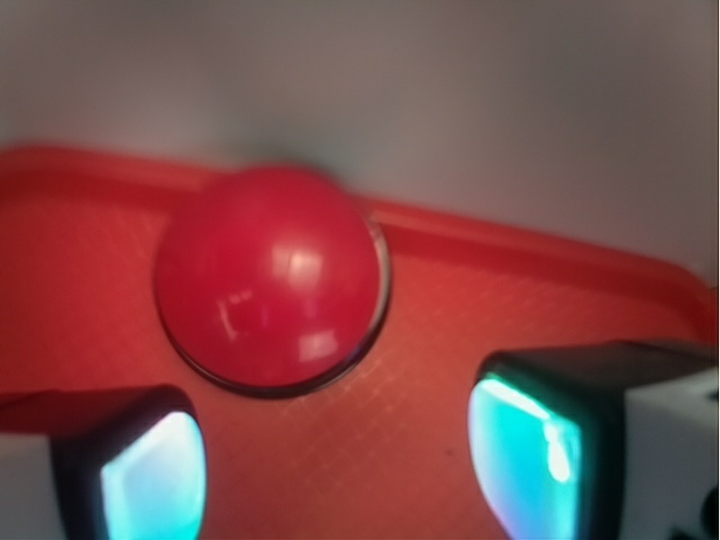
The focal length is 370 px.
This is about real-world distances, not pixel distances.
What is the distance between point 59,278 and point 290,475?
117 millimetres

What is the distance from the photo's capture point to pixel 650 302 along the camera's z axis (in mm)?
191

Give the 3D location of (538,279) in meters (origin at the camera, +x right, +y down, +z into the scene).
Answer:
(0.097, 0.002, 0.180)

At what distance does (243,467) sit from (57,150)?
5.78 inches

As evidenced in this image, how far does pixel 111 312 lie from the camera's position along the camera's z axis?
139 millimetres

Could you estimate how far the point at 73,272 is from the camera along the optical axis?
0.459ft

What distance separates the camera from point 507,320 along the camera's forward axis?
170 mm

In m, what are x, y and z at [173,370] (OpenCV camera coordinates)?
(-0.063, 0.035, 0.136)

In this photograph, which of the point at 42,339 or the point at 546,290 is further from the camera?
the point at 546,290

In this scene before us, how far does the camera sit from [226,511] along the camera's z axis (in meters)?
0.125

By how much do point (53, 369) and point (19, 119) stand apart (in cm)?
9.9

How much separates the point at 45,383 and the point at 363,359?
119 mm

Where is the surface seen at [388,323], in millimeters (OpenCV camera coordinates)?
(20, 20, 158)

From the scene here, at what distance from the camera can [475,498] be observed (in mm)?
143

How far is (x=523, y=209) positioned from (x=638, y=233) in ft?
0.208

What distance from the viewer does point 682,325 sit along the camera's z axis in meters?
0.191

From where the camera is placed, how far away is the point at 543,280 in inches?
7.11

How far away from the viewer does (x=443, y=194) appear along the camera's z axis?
159 mm

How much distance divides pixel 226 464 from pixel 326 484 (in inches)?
1.46

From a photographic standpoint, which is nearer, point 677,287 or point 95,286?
point 95,286
